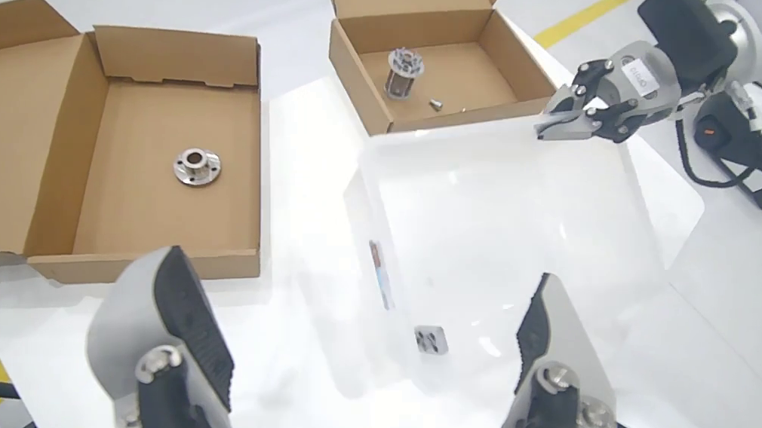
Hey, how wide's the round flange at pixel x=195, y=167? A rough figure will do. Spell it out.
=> Two inches.
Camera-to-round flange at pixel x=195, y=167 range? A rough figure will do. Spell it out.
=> Seventeen inches.
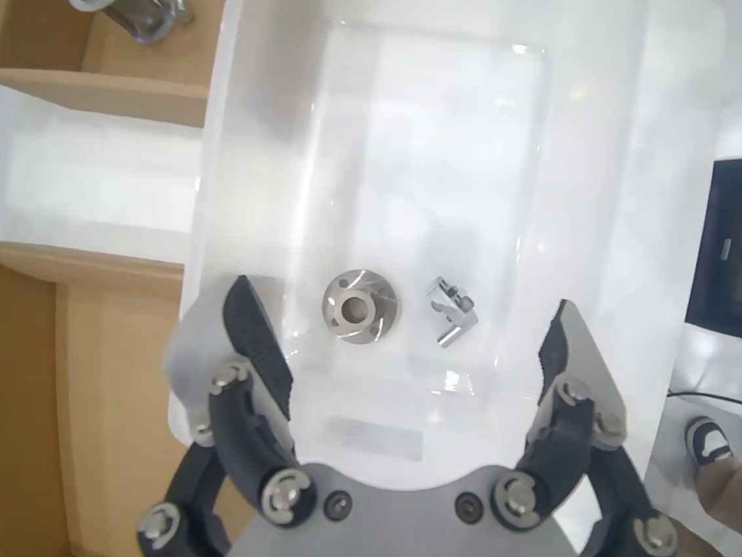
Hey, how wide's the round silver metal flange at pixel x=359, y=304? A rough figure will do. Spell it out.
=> Two inches.
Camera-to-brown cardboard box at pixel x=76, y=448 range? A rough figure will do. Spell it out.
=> Ten inches.
